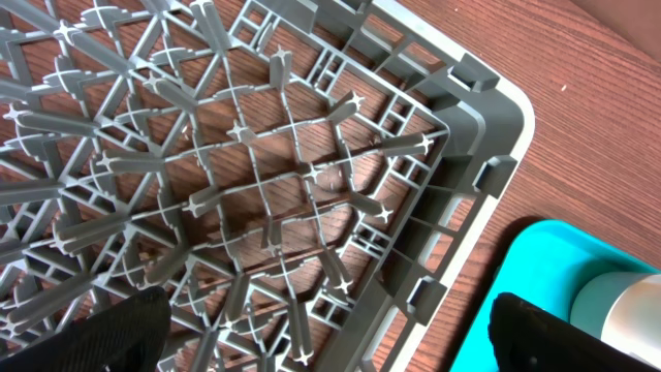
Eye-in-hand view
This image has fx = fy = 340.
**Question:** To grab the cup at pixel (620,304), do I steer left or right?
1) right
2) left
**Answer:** 1

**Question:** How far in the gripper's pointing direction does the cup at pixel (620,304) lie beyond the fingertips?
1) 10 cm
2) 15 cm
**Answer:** 2

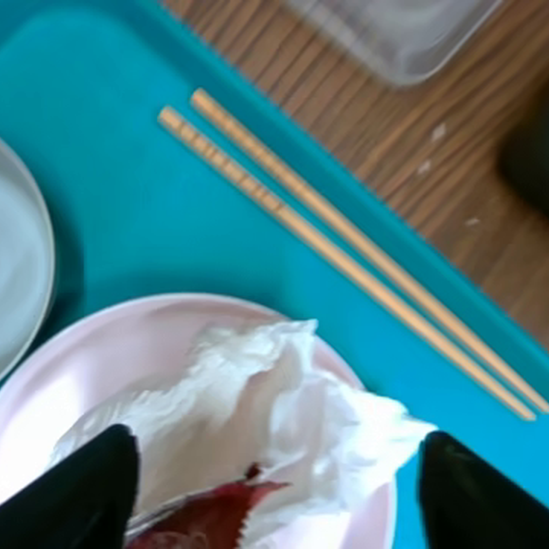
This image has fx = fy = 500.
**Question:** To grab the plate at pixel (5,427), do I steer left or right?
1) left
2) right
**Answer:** 1

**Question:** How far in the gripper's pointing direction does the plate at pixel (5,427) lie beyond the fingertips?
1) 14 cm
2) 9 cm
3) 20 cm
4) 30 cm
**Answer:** 2

